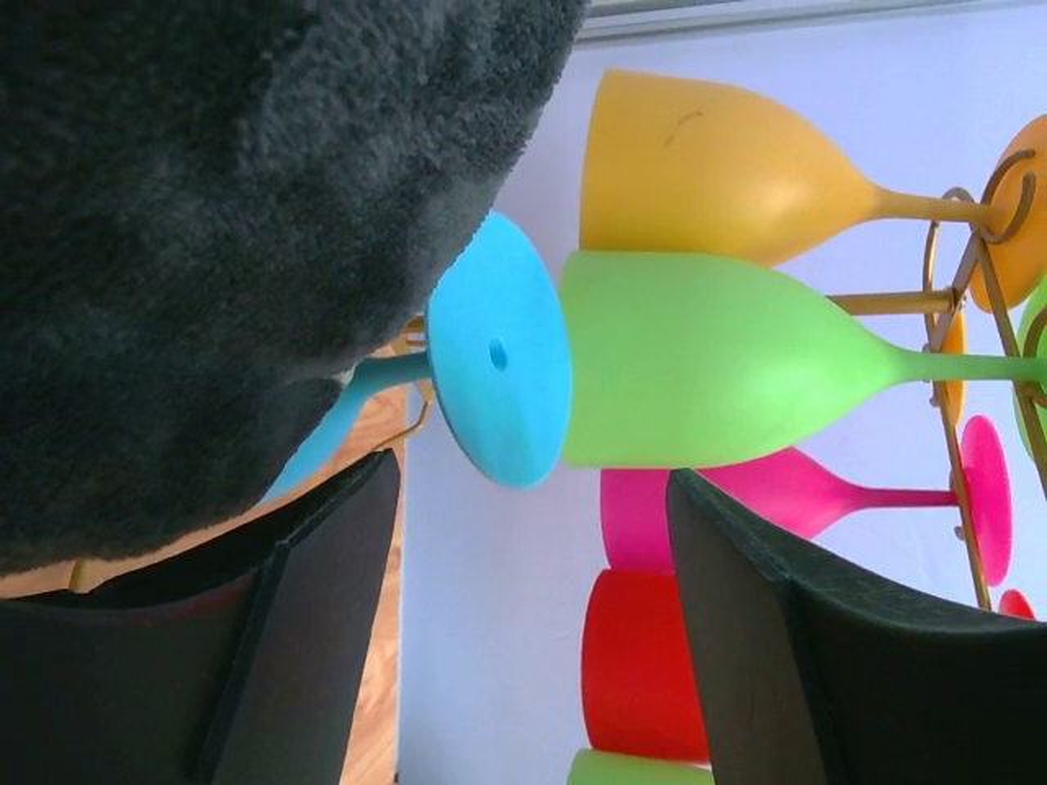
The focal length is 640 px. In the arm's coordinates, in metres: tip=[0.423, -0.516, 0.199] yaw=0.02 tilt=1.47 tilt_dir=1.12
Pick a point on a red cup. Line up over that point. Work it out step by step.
Red cup: pixel (642, 707)
Where the gripper would land: (490, 477)
Error right in the image ≈ 0.134 m
Error up in the image ≈ -0.080 m
Image right, in the arm's axes = (cos(yaw), sin(yaw)) = (cos(0.02), sin(0.02)) = (1.000, 0.020)
Image up, in the arm's axes = (-sin(yaw), cos(yaw)) = (-0.020, 1.000)
Move = error right × image right + error up × image up = 0.134 × (1.000, 0.020) + (-0.080) × (-0.020, 1.000) = (0.136, -0.077) m
Goal = tip + move = (0.423, -0.516) + (0.136, -0.077) = (0.559, -0.593) m
Distance to move = √(0.136² + (-0.077)²) = 0.156 m
Lined up to begin with (within 0.02 m)? 0.156 ≥ 0.02, so no
